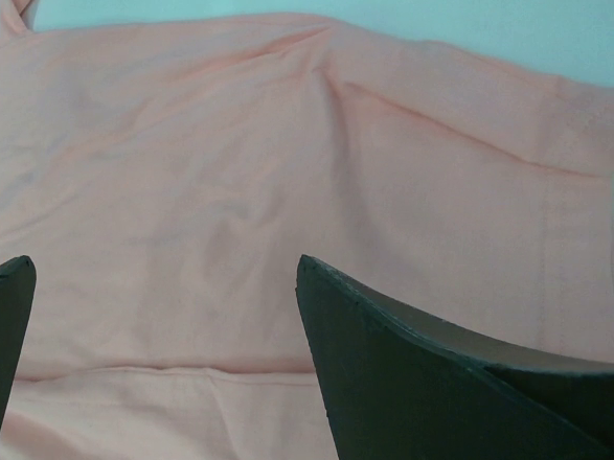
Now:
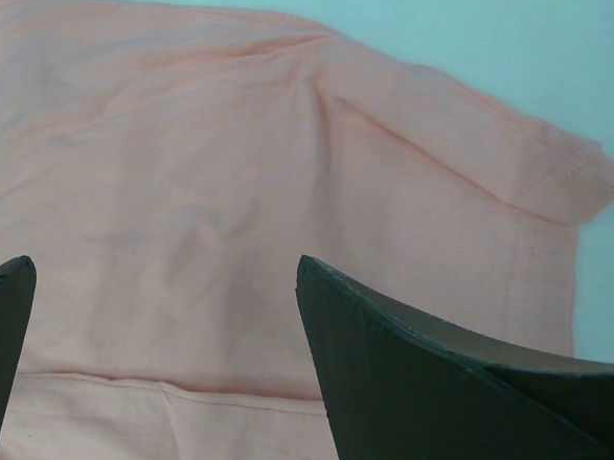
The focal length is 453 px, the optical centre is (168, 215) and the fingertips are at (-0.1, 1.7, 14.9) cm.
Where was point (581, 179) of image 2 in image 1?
[600, 127]
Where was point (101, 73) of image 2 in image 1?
[129, 91]
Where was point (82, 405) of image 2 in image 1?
[134, 394]
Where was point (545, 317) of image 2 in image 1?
[584, 272]
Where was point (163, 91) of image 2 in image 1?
[186, 99]
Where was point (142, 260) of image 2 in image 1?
[179, 256]
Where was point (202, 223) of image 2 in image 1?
[232, 215]
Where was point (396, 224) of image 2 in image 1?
[418, 196]
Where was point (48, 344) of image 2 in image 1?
[100, 341]
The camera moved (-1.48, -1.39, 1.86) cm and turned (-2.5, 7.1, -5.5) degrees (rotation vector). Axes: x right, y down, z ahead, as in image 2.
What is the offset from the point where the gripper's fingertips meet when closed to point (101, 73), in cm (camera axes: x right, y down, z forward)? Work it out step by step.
Same point in image 1: (129, 91)
Lens distortion: small
With the camera's turn undone = (129, 91) rotated by (2.5, -7.1, 5.5) degrees = (84, 61)
Parallax in x = 84 − 101 = -17 px
Pixels from centre = 84 − 168 = -84 px
Depth = (focal length × move right − pixels from centre × move ahead) / parallax = (453 × (-1.48) − (-84) × 1.86) / (-17) = (-670.44 − (-156.24)) / (-17) = -514.2 / (-17) = 30.2 cm
Right of the camera = (x − centre x) × depth / focal length = (101 − 168) × 30.2 / 453 = -4.5 cm
Down from the camera = (y − centre y) × depth / focal length = (73 − 215) × 30.2 / 453 = -9.5 cm
From the fingertips = (right, down, depth) − fingertips = (-4.5, -9.5, 30.2) − (-0.1, 1.7, 14.9) = (-4.4, -11.2, 15.3) cm
Between the fingers? no
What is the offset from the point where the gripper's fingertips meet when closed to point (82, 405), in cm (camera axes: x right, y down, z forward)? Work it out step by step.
Same point in image 1: (134, 394)
Lens distortion: small
With the camera's turn undone = (134, 394) rotated by (2.5, -7.1, 5.5) degrees = (62, 368)
Parallax in y = 368 − 405 = -37 px
Pixels from centre = 368 − 215 = 153 px
Depth = (focal length × move down − pixels from centre × move ahead) / parallax = (453 × (-1.39) − 153 × 1.86) / (-37) = (-629.67 − 284.58) / (-37) = -914.25 / (-37) = 24.7 cm
Right of the camera = (x − centre x) × depth / focal length = (82 − 168) × 24.7 / 453 = -4.7 cm
Down from the camera = (y − centre y) × depth / focal length = (405 − 215) × 24.7 / 453 = 10.4 cm
From the fingertips = (right, down, depth) − fingertips = (-4.7, 10.4, 24.7) − (-0.1, 1.7, 14.9) = (-4.6, 8.7, 9.8) cm
Between the fingers? no
